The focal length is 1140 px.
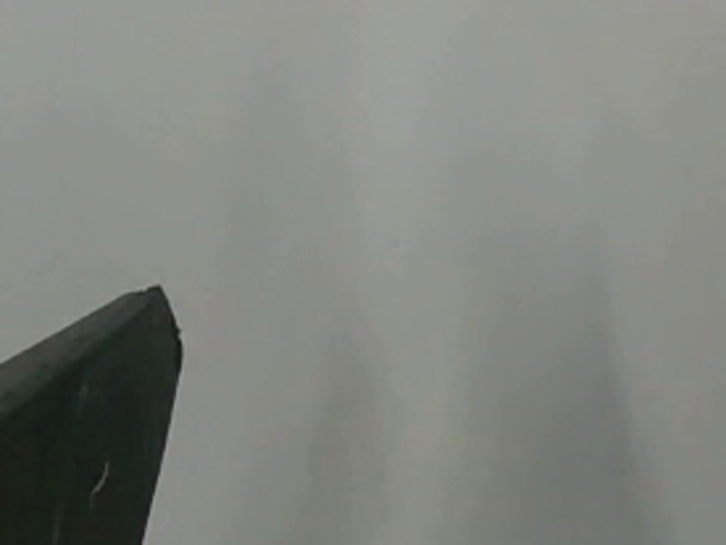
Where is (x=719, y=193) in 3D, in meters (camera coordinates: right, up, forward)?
(0.082, 0.018, 0.254)

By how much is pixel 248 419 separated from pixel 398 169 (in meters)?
0.06

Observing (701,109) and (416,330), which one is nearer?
(416,330)

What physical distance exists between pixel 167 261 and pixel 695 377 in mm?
113

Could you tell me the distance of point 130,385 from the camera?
0.14 metres

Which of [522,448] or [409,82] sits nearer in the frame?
[522,448]

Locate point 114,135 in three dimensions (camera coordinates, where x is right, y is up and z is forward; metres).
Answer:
(-0.051, 0.029, 0.243)

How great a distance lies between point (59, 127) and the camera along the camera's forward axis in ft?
0.80

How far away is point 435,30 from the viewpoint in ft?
0.85

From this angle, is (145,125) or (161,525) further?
(145,125)

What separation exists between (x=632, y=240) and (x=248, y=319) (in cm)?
8.5

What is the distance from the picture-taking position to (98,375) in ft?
0.41

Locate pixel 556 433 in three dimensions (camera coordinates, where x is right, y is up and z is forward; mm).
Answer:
(40, -33, 234)

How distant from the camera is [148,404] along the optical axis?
0.473ft

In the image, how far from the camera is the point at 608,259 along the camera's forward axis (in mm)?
246

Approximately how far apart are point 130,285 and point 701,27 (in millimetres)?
145

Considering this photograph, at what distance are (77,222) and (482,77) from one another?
92 millimetres

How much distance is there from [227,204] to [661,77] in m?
0.10

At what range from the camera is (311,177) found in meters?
0.24

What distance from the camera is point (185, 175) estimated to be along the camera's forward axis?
0.795 feet

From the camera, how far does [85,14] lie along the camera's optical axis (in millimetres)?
250
